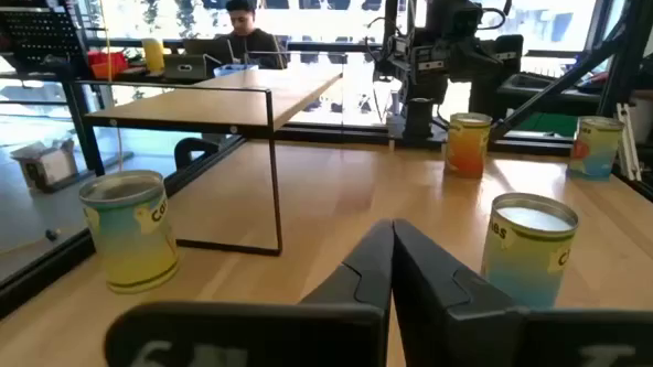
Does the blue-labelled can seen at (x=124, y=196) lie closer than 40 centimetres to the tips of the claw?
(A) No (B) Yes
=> B
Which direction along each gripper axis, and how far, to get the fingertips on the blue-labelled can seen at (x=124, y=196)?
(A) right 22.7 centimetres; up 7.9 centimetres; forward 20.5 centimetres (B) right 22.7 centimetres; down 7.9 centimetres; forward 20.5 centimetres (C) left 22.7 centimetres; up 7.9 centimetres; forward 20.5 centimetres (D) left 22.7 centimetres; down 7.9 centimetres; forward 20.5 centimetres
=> D
